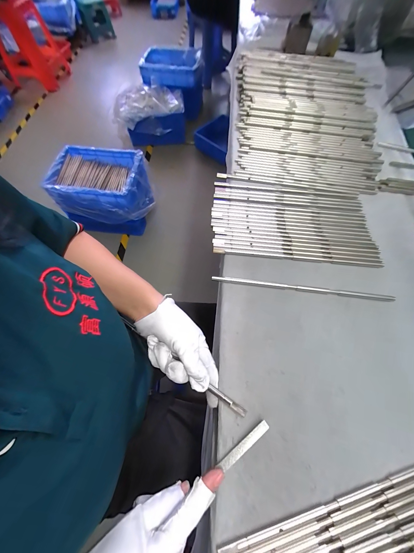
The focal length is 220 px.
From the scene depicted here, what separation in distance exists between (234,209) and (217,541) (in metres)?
0.40

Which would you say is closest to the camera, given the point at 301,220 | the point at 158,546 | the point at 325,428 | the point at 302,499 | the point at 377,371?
the point at 158,546

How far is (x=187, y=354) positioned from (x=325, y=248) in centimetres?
26.2

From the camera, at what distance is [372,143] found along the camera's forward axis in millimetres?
442

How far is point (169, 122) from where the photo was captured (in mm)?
1309

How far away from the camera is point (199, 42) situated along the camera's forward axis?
57.43 inches

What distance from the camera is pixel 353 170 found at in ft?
1.35

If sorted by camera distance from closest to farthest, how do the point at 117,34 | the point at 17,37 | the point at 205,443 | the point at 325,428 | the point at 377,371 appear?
the point at 325,428 → the point at 377,371 → the point at 205,443 → the point at 17,37 → the point at 117,34

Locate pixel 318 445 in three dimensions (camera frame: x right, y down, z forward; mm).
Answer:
(120, 182, 237)

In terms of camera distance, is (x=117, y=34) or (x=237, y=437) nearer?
(x=237, y=437)

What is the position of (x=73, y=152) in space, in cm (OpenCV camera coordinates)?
(-64.7, -60.1, 106.4)

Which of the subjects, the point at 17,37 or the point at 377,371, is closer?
the point at 377,371

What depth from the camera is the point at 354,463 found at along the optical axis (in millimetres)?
229

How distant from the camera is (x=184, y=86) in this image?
1.37m

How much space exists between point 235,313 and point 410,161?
46.6 centimetres

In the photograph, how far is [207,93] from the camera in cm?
153.7

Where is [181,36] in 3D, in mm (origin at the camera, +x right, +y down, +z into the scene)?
(-210, -2001, 1832)

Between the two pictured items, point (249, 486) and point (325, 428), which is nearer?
point (249, 486)

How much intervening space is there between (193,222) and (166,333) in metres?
1.52

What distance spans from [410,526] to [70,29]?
9.435 ft

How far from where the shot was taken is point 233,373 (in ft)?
0.88

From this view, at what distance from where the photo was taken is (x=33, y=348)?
0.16 m
